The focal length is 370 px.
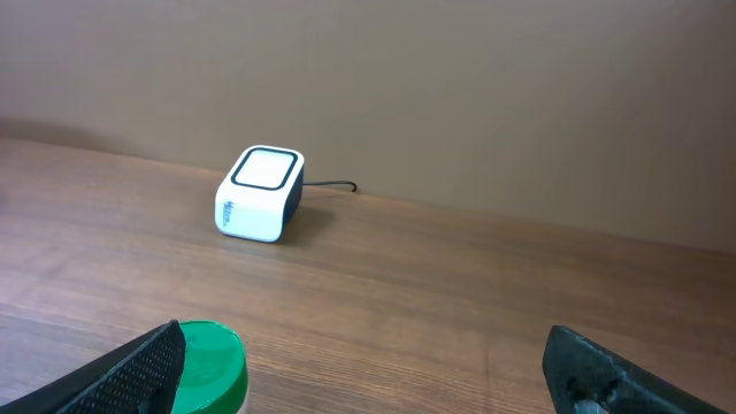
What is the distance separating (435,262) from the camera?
0.472 meters

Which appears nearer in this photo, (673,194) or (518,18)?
(518,18)

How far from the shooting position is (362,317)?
370mm

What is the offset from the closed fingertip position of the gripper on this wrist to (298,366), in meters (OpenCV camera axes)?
(-0.055, 0.099, 0.214)

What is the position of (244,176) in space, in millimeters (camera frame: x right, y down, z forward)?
(-156, -38, 483)

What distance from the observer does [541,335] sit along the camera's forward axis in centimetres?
37.3

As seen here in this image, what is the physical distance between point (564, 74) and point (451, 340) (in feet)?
1.324

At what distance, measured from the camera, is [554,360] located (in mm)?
90

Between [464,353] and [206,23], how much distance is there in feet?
1.917

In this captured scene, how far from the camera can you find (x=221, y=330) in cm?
22.6

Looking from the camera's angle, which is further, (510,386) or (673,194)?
(673,194)

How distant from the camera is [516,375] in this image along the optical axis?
0.325 m

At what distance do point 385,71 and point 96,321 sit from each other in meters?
0.466

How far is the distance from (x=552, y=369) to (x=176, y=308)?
35.1 cm

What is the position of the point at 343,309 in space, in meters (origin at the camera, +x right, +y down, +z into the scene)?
(-0.021, 0.105, 0.378)

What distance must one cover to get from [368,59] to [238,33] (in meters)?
0.206

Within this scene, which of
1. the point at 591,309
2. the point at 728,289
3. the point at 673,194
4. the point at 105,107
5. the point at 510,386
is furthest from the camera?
the point at 105,107

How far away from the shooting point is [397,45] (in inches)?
21.24

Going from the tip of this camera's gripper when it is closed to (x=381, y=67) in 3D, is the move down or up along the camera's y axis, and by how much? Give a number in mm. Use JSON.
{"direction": "up", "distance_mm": 241}

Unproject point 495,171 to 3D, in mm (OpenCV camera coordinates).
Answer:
(207, -54, 591)

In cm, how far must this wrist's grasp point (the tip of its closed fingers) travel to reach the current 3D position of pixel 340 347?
25.5

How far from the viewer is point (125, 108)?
65.8cm

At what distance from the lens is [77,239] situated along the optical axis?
1.434ft

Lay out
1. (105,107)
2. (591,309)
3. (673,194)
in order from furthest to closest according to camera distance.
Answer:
(105,107) > (673,194) > (591,309)

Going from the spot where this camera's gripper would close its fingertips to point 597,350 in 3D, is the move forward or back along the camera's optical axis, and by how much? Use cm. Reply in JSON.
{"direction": "back", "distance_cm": 1.9}

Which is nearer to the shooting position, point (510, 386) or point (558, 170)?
point (510, 386)

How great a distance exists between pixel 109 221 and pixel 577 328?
0.573 m
